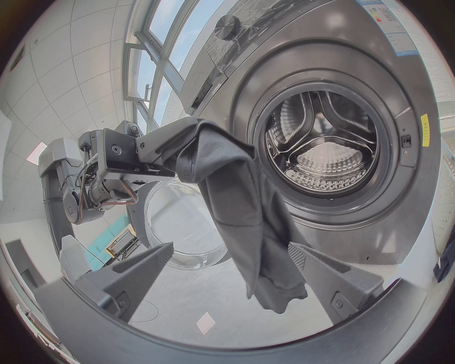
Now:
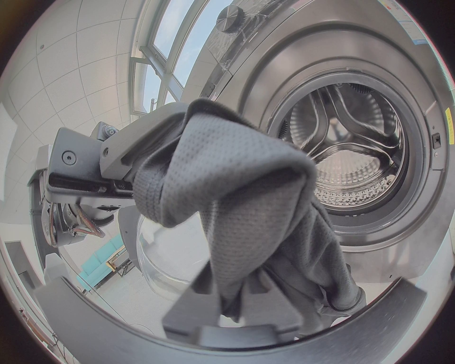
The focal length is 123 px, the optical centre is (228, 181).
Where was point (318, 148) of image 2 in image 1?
[305, 138]
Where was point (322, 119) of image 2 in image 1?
[310, 114]
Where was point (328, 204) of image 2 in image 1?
[310, 188]
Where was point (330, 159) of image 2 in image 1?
[316, 149]
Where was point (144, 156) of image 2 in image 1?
[171, 149]
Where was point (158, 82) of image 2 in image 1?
[153, 68]
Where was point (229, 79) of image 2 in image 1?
[225, 80]
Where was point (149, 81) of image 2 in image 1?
[144, 66]
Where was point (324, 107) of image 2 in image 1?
[311, 104]
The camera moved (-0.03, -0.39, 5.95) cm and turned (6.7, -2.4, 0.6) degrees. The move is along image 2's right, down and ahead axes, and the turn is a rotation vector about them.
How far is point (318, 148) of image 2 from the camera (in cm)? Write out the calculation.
Match in image 1: (305, 138)
Lens distortion: too large to triangulate
Depth ≈ 40.1 cm
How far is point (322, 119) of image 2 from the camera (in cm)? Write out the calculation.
Match in image 1: (310, 114)
Lens distortion: too large to triangulate
Depth ≈ 32.8 cm
